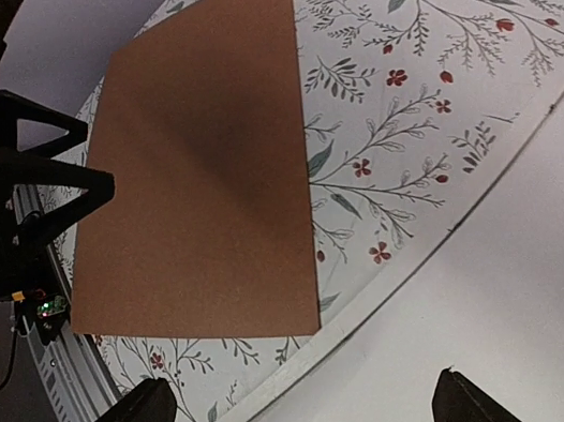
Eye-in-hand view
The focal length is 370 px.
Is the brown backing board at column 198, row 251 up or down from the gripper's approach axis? down
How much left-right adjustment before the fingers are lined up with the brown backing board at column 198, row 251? 3.2 in left
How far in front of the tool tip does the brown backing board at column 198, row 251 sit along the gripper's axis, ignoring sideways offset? 7.7 in
